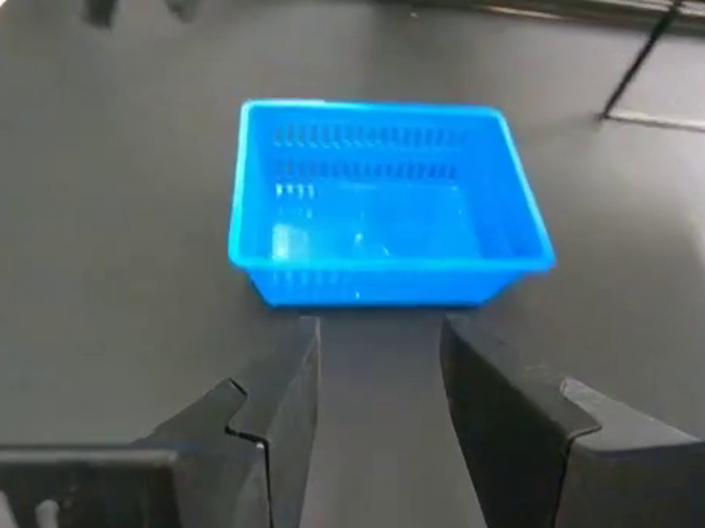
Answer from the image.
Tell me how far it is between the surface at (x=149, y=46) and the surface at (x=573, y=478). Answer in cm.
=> They're about 42.8 centimetres apart.
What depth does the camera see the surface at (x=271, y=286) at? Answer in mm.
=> Close to 248 millimetres.
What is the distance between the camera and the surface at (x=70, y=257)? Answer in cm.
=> The camera is 27.3 centimetres from the surface at (x=70, y=257).
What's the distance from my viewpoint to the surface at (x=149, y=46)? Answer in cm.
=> The depth is 39.0 centimetres.
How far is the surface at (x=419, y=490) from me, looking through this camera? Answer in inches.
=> 8.8 inches.
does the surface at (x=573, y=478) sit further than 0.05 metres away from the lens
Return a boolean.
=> true
